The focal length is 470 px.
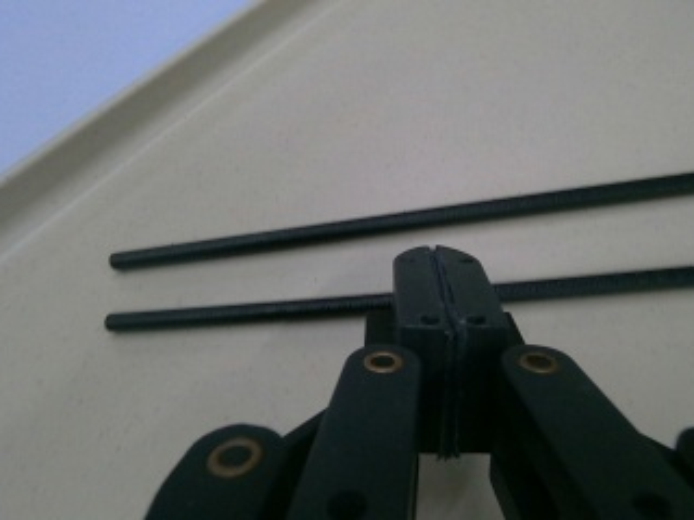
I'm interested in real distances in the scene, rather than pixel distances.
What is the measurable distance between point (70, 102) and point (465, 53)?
0.125m

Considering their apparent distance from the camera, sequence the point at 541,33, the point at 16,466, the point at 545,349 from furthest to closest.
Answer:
the point at 541,33, the point at 16,466, the point at 545,349

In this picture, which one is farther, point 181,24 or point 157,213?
point 181,24

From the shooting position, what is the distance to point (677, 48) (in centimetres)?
14.8

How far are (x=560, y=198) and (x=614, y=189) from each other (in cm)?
1.6

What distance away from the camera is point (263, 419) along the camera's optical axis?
0.104 m

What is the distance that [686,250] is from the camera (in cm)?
11.6

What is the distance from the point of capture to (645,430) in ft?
0.322

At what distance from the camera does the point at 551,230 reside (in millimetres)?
121

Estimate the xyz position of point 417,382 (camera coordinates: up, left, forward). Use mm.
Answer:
(-16, -9, 61)

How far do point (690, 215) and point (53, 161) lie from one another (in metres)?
0.171

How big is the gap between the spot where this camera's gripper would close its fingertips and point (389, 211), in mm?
26

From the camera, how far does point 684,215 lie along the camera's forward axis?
0.121m

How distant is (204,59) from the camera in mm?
146

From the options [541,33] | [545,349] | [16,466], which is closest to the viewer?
[545,349]

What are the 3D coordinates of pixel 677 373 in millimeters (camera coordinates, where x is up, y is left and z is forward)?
(-26, -77, 103)

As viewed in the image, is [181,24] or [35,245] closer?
[35,245]

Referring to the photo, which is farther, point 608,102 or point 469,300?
point 608,102

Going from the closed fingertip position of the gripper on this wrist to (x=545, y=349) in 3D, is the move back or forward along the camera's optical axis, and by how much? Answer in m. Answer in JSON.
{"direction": "back", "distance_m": 0.046}

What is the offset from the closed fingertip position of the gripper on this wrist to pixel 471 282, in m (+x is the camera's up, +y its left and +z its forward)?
(0.004, -0.003, -0.031)

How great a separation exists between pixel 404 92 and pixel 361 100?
1.4 cm

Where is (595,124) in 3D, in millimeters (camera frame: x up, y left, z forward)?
(41, -75, 136)

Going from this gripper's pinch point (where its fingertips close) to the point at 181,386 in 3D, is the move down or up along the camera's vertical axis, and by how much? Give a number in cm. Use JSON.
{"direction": "down", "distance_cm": 2.1}

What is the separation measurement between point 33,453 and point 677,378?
0.470 ft

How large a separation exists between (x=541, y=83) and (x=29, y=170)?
0.483 feet

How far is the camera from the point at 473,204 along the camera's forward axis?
0.123 meters

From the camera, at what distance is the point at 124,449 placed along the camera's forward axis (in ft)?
0.340
